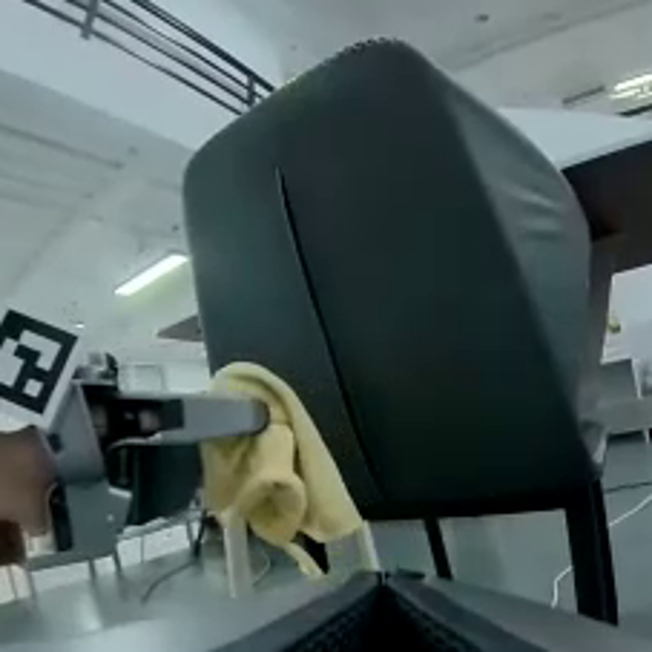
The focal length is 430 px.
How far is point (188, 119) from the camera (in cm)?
251.0
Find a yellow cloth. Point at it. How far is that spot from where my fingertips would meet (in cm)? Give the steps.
Where the fingertips would meet: pixel (359, 558), depth ≈ 10.7 cm
Yellow cloth: pixel (282, 481), depth ≈ 28.3 cm
Forward = object depth - fingertip depth = 28.3 - 10.7 = 17.6 cm
Right of the fingertips ≈ -6.3 cm
Down from the fingertips ≈ 3.3 cm
Total distance = sqrt(forward^2 + right^2 + down^2) = sqrt(17.6^2 + (-6.3)^2 + 3.3^2) = 19.0 cm
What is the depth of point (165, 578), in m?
1.579
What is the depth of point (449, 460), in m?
0.356
